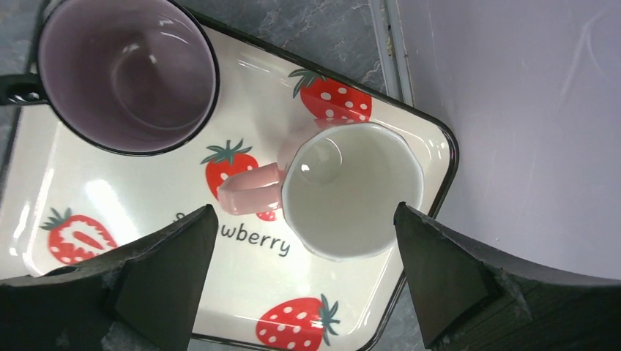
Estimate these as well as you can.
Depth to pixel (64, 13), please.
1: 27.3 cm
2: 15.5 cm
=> 2
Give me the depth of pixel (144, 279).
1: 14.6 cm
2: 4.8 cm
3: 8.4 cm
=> 3
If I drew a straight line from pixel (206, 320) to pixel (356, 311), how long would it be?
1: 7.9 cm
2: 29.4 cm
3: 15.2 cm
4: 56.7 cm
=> 3
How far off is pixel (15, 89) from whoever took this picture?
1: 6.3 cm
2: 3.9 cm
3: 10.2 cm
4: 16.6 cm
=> 4
